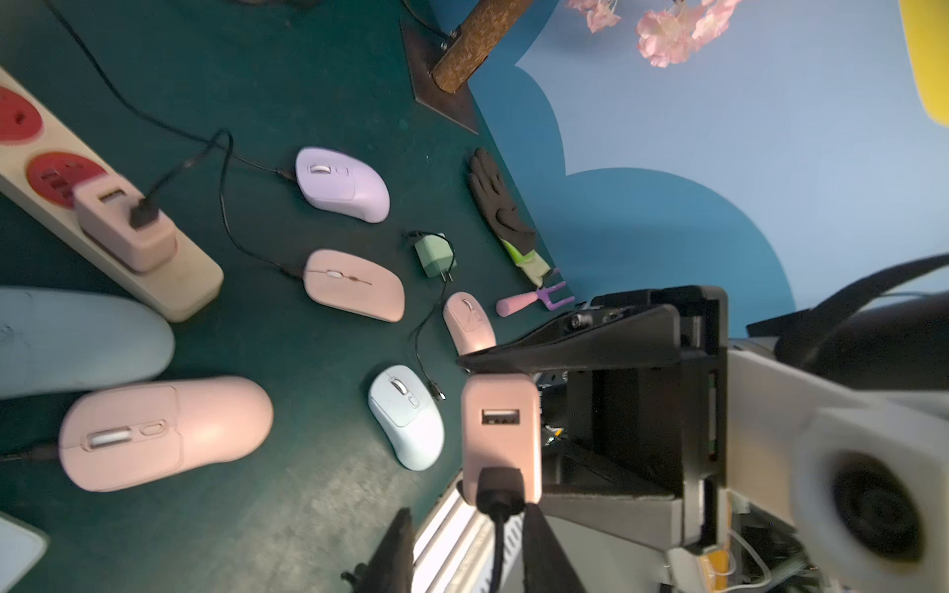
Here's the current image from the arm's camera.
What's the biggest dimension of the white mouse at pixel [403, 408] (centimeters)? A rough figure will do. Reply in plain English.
Physically, the white mouse at pixel [403, 408] is about 10 cm in length.
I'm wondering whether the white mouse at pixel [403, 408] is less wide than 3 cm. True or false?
False.
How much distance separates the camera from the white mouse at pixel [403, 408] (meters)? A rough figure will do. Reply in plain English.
Measured from the camera, the white mouse at pixel [403, 408] is 0.33 m away.
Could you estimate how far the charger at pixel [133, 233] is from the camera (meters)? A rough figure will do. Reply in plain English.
The z-distance from the camera to the charger at pixel [133, 233] is 0.19 m.
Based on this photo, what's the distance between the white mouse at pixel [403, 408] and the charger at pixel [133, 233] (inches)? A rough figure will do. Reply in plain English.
The charger at pixel [133, 233] lies at a distance from the white mouse at pixel [403, 408] of about 9 in.
